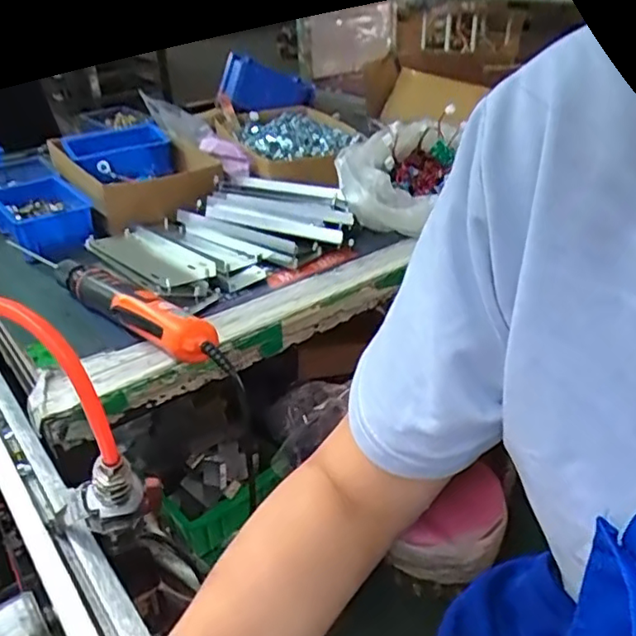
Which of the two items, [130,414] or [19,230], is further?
[19,230]

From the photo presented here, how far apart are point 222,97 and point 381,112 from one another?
47.2 centimetres

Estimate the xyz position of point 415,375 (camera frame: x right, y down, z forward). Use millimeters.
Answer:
(47, 27, 288)

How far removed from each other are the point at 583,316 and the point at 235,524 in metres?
0.732

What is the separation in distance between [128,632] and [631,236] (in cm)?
35.2

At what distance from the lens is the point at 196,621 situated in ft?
0.937

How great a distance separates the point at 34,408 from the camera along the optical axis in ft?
1.673

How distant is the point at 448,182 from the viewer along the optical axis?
0.267 m

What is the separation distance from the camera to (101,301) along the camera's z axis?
624 millimetres

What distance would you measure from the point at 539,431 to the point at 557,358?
0.032 metres

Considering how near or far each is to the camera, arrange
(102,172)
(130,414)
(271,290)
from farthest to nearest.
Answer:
(102,172), (271,290), (130,414)

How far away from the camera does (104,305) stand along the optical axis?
628mm

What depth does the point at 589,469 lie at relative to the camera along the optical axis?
227mm

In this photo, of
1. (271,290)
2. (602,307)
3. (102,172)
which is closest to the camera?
(602,307)

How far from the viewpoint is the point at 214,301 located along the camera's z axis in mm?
647

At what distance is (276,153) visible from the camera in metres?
0.901

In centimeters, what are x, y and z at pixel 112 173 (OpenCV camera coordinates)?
(-32.1, -22.7, 94.6)

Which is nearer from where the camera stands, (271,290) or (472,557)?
(271,290)

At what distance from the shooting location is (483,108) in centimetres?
24.3

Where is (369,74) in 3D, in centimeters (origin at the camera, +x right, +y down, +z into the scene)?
(12.1, -56.9, 141.6)

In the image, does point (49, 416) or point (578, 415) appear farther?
point (49, 416)

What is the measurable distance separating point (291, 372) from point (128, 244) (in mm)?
365

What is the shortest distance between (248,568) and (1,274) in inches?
23.61
